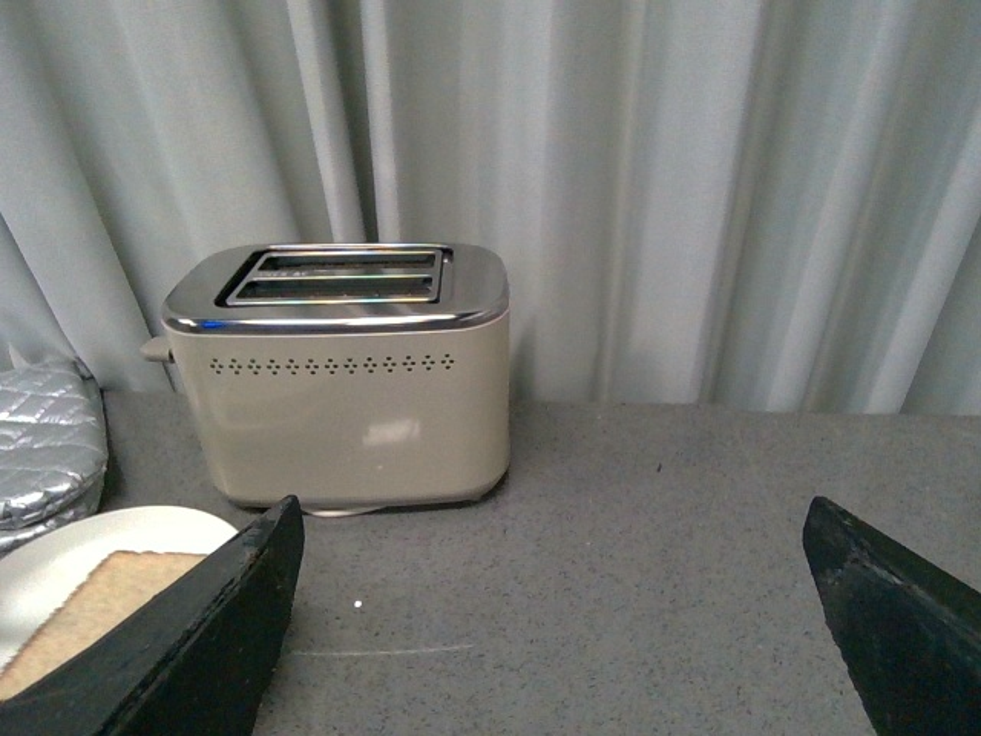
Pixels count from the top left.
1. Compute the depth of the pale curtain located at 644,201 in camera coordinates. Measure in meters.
0.584 meters
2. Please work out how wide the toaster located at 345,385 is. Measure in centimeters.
23.3 centimeters
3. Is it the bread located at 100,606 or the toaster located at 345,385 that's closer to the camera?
the bread
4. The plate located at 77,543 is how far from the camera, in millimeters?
440 millimeters
